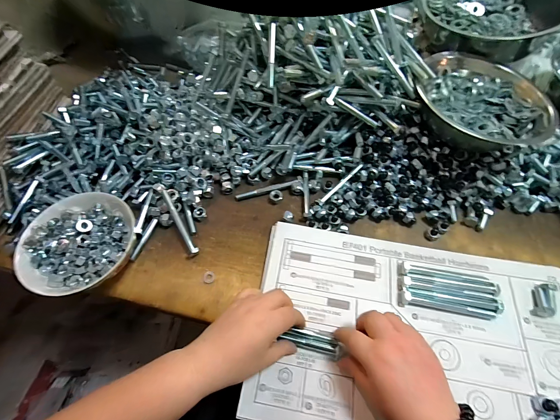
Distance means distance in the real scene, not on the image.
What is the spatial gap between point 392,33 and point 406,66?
0.172 feet

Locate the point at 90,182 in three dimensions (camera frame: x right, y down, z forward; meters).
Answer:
(-0.288, -0.042, 0.417)

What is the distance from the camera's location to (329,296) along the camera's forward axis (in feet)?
1.123

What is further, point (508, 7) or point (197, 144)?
point (508, 7)

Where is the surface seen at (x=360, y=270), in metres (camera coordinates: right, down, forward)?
(0.105, 0.080, 0.359)

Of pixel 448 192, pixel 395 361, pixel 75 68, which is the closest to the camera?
pixel 395 361

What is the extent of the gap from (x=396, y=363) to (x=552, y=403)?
18.4 cm

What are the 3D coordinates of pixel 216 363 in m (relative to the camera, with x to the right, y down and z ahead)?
(-0.057, 0.137, 0.246)

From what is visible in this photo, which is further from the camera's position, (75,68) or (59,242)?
(75,68)

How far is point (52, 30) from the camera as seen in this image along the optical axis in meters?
0.632

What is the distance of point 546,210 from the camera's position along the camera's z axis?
0.407 m

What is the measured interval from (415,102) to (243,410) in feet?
1.427

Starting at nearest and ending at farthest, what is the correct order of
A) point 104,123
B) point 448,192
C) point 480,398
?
1. point 480,398
2. point 448,192
3. point 104,123

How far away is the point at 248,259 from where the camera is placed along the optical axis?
1.250 feet

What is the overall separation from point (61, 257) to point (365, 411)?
1.265 ft

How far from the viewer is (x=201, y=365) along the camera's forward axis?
24.4 cm

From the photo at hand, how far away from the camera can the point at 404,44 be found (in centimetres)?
39.6

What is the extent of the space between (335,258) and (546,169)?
1.110 feet

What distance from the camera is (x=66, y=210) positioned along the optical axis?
362mm

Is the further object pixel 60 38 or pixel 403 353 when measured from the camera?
pixel 60 38

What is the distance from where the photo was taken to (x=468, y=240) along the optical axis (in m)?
0.389

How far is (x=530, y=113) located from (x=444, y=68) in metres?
0.133

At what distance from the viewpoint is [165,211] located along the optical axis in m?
0.394
